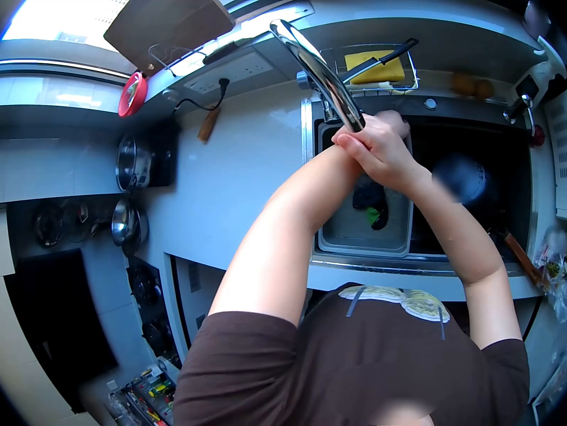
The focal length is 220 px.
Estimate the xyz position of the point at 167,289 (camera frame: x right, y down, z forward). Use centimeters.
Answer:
(-59.1, 38.7, 94.3)

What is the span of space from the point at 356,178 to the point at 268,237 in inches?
6.13

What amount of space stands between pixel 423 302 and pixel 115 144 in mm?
1204

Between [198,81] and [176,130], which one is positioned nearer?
[198,81]

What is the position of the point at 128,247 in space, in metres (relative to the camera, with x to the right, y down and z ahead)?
(-0.816, 0.177, 0.921)

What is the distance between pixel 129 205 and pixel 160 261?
1.039 ft

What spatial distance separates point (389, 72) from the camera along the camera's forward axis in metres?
0.30

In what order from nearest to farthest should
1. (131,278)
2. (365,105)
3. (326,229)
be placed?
1. (365,105)
2. (326,229)
3. (131,278)

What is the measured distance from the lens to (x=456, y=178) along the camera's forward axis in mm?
529

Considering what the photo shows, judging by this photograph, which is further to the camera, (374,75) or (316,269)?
(316,269)

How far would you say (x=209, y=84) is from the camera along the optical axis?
543mm

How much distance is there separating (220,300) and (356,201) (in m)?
0.51

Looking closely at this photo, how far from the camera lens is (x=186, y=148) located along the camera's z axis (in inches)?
30.51

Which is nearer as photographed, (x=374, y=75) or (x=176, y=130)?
(x=374, y=75)

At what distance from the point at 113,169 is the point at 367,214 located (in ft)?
3.56

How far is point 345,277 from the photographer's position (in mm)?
477

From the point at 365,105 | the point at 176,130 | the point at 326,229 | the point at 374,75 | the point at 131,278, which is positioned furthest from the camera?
the point at 131,278

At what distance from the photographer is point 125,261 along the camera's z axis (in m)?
1.18

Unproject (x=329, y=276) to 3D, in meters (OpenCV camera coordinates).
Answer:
(0.107, 0.148, 0.485)

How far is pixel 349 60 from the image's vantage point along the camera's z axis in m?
0.33

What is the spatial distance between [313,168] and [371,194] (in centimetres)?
38.0

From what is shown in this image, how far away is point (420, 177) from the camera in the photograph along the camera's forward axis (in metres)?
0.24

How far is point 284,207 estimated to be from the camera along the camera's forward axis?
0.763 ft
